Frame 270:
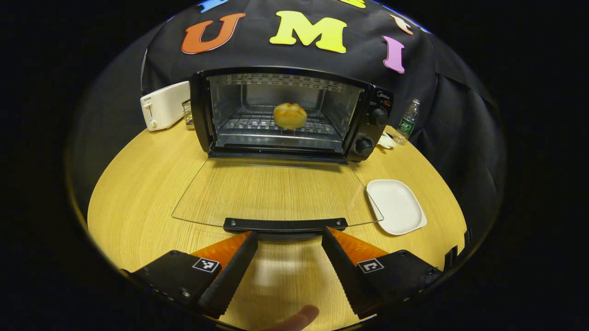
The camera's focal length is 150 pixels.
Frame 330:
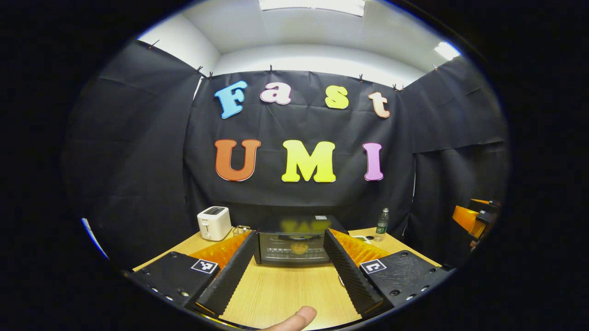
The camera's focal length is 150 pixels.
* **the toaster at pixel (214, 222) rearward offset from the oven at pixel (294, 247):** 11.2 centimetres.
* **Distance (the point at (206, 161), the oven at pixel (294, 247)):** 77.2 centimetres.
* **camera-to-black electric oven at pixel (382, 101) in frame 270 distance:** 18.0 centimetres.
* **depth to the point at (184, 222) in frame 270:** 15.1 centimetres.
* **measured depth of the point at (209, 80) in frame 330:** 83.7 centimetres.
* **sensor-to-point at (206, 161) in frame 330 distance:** 82.9 centimetres.
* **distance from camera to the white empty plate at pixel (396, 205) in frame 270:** 21.4 centimetres.
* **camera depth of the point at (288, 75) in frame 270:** 16.4 centimetres.
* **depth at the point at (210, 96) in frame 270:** 17.5 centimetres.
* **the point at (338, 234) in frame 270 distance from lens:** 12.3 centimetres.
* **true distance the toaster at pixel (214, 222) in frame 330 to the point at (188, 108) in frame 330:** 85.9 centimetres.
